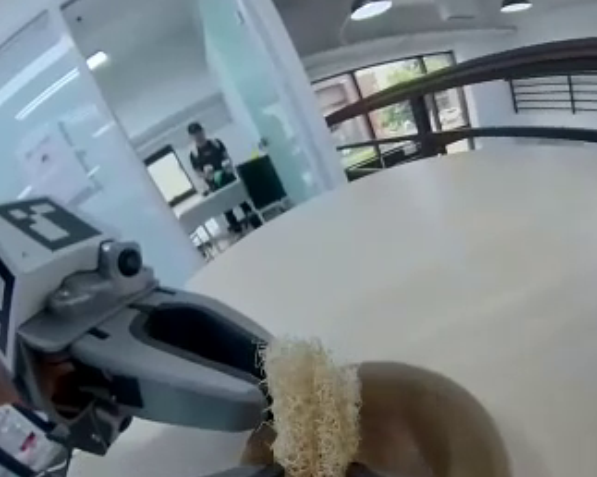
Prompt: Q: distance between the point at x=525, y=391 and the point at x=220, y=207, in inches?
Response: That's roughly 108.8 inches.

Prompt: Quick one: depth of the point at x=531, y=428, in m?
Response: Looks like 0.101 metres.

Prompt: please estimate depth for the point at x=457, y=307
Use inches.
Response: I'd estimate 8.3 inches.

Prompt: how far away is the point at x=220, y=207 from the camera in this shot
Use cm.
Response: Roughly 271.3 centimetres from the viewpoint.

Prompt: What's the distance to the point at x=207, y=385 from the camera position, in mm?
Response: 112 millimetres, roughly.

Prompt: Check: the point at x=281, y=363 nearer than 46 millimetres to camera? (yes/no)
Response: No.

